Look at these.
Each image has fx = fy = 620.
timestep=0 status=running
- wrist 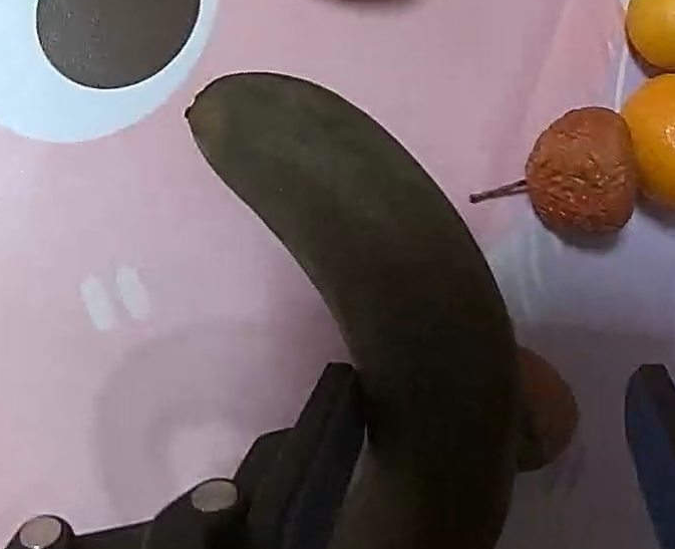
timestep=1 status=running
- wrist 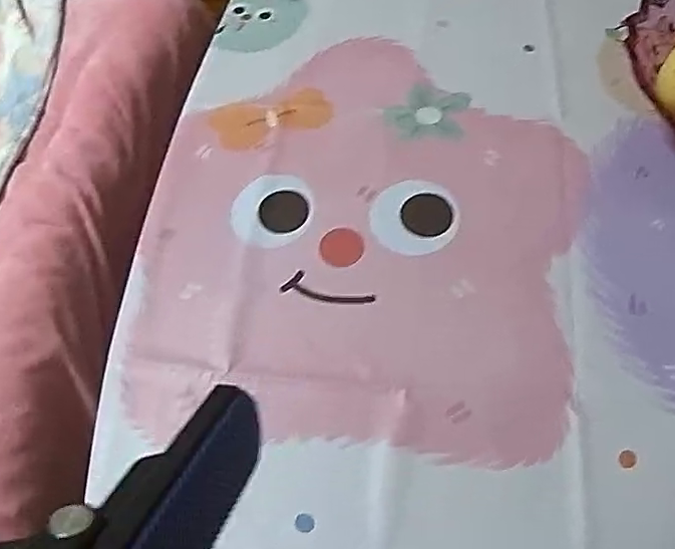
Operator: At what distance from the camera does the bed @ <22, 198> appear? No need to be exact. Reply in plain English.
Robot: I'd estimate 69 centimetres.
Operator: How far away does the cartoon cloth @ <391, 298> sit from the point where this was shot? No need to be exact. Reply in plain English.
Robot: It's about 44 centimetres away.
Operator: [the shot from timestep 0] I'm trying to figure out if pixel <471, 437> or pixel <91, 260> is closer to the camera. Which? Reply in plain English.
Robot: Looks like pixel <471, 437>.
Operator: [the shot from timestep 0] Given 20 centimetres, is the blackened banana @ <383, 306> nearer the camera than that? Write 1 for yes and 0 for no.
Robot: 1
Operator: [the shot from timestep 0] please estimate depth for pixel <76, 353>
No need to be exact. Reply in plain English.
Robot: Estimated at 13 centimetres.
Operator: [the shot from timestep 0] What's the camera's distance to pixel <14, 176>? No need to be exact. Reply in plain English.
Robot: About 13 centimetres.
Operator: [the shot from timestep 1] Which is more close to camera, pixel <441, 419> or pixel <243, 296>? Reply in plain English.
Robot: It's pixel <441, 419>.
